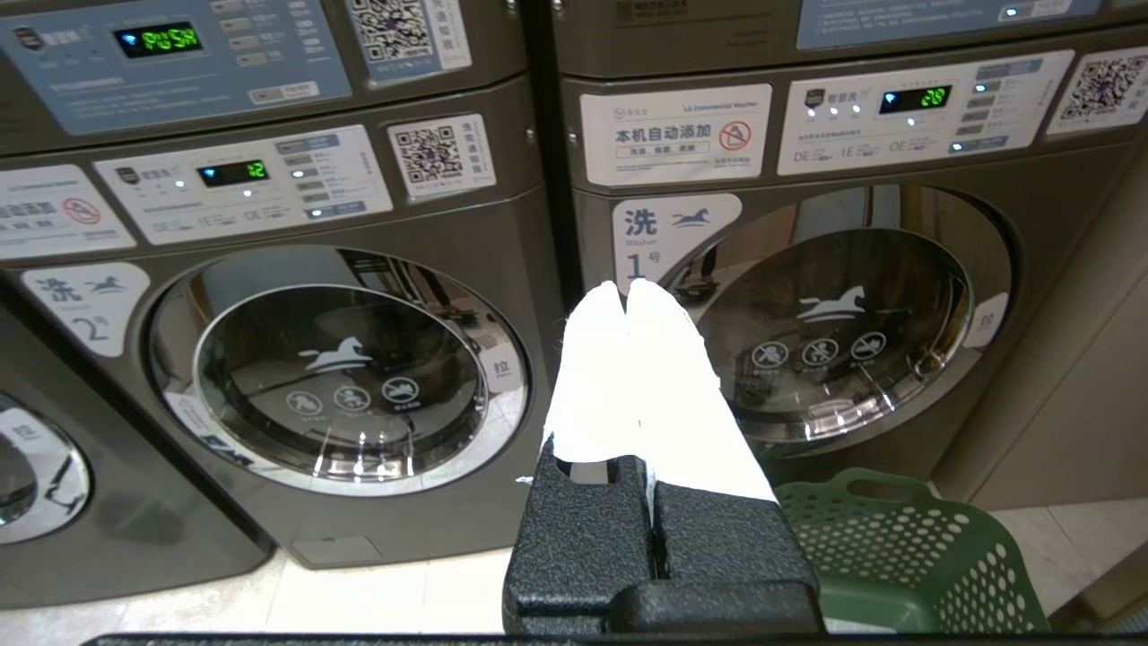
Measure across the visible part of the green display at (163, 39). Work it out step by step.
Physical size: about 6.8 cm
Opposite edges: (119, 45), (197, 35)
Apparent size = sqrt((197 - 119)^2 + (45 - 35)^2) = 79 px
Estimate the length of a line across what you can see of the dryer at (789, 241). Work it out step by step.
Physical size: about 65.0 cm
Opposite edges: (578, 241), (1074, 241)
Apparent size = 1074 - 578 = 496 px
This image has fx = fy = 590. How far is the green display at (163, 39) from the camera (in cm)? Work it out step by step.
Distance = focal length * physical size / apparent size = 590 * 6.8 / 79 = 50.8 cm
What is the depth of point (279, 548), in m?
1.308
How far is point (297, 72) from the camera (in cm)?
54.7
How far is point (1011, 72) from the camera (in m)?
0.570
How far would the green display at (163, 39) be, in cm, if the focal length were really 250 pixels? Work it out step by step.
Distance = focal length * physical size / apparent size = 250 * 6.8 / 79 = 21.5 cm
